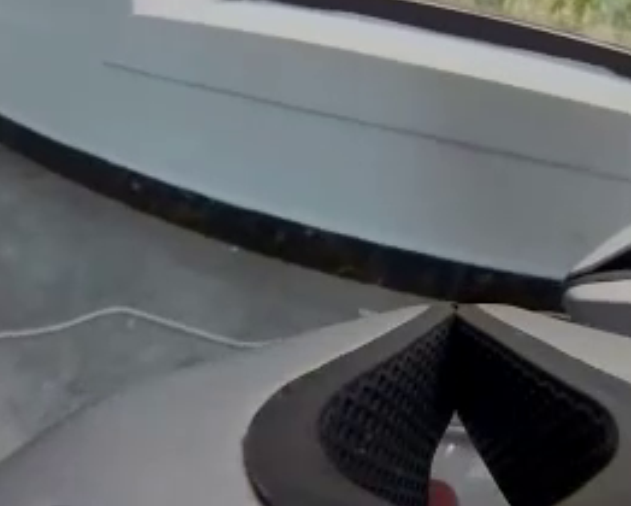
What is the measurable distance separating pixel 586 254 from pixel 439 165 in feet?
0.867

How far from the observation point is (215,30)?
45.0 cm

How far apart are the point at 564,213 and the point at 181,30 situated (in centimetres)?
59.9

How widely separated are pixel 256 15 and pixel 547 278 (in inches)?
24.81

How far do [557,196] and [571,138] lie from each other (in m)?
0.087

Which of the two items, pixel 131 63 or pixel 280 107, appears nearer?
pixel 280 107

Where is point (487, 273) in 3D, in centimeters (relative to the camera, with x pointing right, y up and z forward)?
(25.3, -4.2, 52.6)

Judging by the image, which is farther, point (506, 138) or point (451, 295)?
point (451, 295)

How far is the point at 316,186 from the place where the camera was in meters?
0.541

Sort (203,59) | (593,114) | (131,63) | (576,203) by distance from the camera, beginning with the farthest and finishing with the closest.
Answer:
(131,63) → (203,59) → (576,203) → (593,114)

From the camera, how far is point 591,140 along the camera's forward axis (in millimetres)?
341

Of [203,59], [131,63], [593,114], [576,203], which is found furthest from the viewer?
[131,63]

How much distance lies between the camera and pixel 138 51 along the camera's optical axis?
527 mm

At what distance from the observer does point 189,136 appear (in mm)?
582

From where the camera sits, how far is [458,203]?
1.539 ft

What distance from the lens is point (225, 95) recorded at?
50.7cm

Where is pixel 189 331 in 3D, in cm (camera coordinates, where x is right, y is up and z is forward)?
(-17.9, -11.3, 56.3)

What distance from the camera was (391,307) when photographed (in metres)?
0.587

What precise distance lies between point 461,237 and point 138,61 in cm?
56.5

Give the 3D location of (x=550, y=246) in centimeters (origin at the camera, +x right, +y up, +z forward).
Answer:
(32.7, -0.9, 45.9)

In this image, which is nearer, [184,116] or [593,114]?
[593,114]

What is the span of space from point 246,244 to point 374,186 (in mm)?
273

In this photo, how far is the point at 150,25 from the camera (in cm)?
48.9
